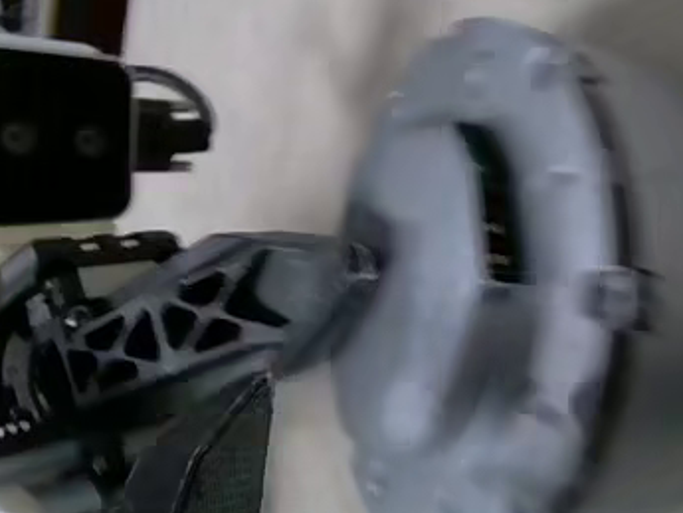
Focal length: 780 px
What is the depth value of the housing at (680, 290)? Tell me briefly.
Measured from the camera, the housing at (680, 290) is 0.093 metres away.
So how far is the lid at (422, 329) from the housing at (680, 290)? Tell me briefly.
The lid at (422, 329) and the housing at (680, 290) are 0.038 metres apart.
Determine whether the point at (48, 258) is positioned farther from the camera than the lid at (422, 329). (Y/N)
Y
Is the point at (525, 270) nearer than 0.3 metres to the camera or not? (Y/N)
Y
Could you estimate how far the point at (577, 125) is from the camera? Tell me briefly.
Along the camera's viewing axis, the point at (577, 125) is 0.096 metres out.
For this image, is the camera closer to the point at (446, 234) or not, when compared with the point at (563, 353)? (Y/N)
N
